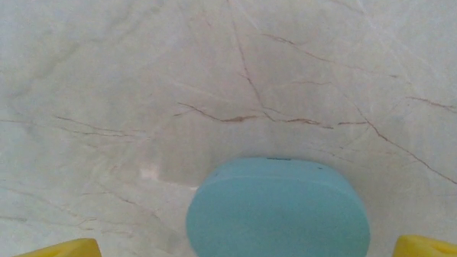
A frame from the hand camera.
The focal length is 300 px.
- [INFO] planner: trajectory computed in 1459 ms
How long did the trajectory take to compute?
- 1459 ms
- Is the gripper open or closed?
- The gripper is open, with its yellow tips far apart.
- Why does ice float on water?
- Ice floats because it is less dense than liquid water.
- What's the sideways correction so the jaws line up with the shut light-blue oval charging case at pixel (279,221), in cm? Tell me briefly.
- For the shut light-blue oval charging case at pixel (279,221): 1.0 cm to the right.
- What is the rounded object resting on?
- The light-blue rounded object is on a pale, marble-patterned surface with brown veins.
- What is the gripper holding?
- Nothing.
